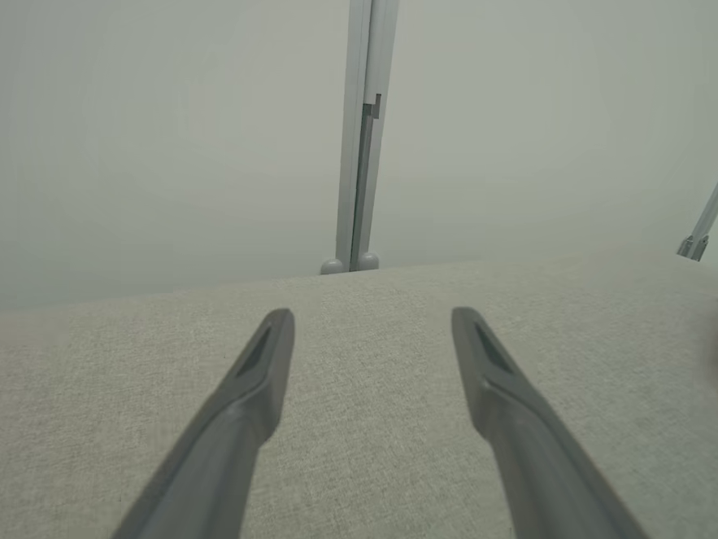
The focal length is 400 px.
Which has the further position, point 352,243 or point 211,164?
point 352,243

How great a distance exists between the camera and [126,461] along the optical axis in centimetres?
17.9

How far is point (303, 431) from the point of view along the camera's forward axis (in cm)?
19.7

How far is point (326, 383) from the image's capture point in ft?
0.753

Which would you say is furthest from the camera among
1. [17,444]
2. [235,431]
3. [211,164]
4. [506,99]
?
[506,99]

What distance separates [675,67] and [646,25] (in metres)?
0.136

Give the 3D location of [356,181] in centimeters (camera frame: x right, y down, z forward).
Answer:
(-0.3, -14.4, 65.4)

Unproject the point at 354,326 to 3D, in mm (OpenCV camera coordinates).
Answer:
(-3, 41, 287)

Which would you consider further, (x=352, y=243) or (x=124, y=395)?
(x=352, y=243)

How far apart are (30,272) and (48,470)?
0.465 meters

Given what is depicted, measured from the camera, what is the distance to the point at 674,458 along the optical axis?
19.3 centimetres

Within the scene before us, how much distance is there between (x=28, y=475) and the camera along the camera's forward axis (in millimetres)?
169

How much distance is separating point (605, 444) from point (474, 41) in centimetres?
62.0

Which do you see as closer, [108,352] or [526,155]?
[108,352]

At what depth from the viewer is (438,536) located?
15.2 cm

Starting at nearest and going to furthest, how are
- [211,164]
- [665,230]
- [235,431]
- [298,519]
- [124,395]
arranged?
[235,431] < [298,519] < [124,395] < [211,164] < [665,230]

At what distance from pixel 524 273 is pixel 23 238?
604 millimetres

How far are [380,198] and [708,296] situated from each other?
0.468 metres

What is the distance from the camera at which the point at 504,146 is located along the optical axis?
2.357 feet

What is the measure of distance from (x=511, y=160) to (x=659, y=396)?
0.583 m

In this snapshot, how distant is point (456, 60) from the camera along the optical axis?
625 mm

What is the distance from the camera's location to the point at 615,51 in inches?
27.92

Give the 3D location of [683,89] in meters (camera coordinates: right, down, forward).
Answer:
(0.688, -0.385, 0.799)
